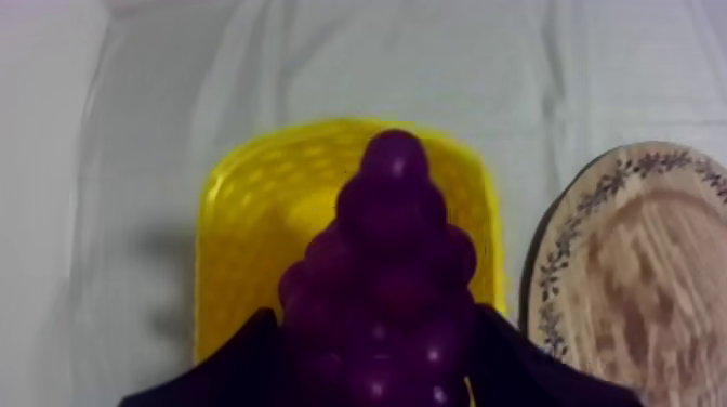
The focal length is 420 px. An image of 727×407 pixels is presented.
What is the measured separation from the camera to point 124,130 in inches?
15.22

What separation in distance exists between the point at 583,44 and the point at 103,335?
22.35 inches

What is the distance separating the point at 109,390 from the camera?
33.4 cm

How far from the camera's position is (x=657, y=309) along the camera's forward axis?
304mm

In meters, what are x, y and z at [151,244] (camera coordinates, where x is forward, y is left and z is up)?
(0.359, 0.199, -0.035)

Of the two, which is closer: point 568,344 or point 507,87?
point 568,344

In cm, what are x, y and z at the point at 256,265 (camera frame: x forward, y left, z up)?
(30.9, 8.0, -4.4)

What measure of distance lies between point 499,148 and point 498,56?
0.096m

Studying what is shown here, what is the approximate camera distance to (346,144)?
0.283 m

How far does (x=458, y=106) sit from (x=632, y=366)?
287mm

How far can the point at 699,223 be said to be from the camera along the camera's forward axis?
0.311m

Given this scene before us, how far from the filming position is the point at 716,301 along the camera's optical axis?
0.294 m

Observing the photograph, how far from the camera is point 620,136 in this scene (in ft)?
1.117

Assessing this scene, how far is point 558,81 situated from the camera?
35.8 centimetres

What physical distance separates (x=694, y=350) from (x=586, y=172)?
0.209 meters

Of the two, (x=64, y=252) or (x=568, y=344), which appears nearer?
(x=568, y=344)

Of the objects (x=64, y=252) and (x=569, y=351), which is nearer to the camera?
(x=569, y=351)
